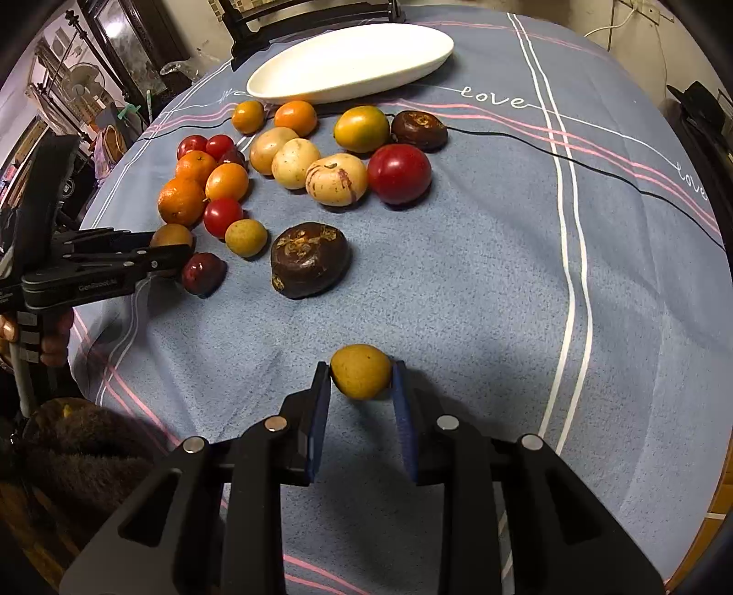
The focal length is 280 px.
Query: What's the camera depth reading for the surface at (356, 526)? (in centimetres) Return JSON.
Result: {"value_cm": 10.8}
Query: How much distance separates the camera from the surface at (197, 303)? (in centimetres) Return JSON.
Result: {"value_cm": 17.8}
Query: How far is the surface at (494, 104) to the surface at (197, 303)? (in centimetres) Return JSON.
Result: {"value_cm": 30.1}
Query: The surface at (494, 104) or the surface at (409, 169): which one is farther away from the camera? Return JSON.
Result: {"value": "surface at (494, 104)"}
Query: Depth to the surface at (194, 336), please. (in centimetres) Return JSON.
Result: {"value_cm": 16.8}
Query: The surface at (439, 225) nearer to the lens than the surface at (184, 132)? Return JSON.
Result: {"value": true}
Query: distance the surface at (184, 132) and the surface at (439, 225)
(in centimetres) Return JSON.
Result: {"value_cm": 40.8}
